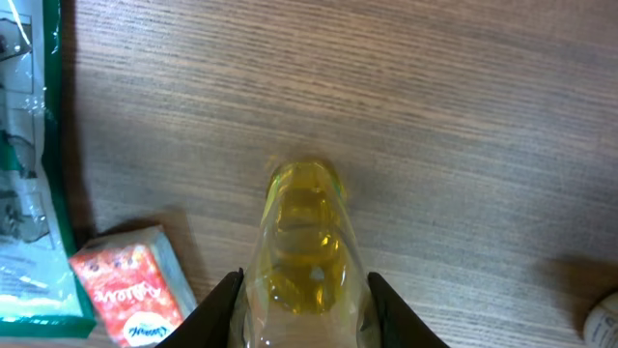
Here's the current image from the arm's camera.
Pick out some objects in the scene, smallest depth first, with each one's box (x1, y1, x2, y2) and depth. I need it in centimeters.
1. red and white box: [70, 226, 197, 347], 18.8 cm
2. green plastic package: [0, 0, 96, 337], 20.8 cm

